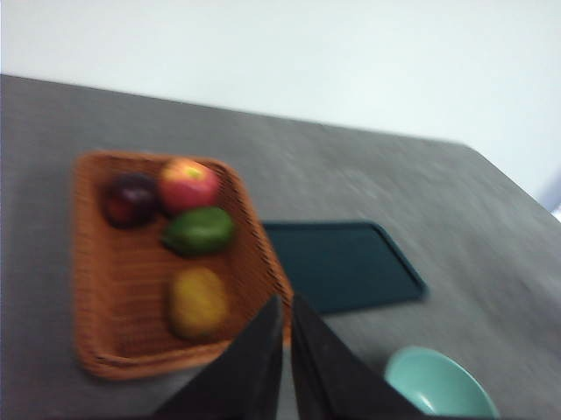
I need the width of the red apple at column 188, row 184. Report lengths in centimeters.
7.2

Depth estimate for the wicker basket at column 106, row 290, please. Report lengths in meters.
0.388

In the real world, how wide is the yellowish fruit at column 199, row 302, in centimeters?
5.7

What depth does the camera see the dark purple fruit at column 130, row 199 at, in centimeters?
43.8

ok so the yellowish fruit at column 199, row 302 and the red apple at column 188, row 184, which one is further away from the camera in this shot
red apple

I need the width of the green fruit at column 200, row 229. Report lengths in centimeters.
5.3

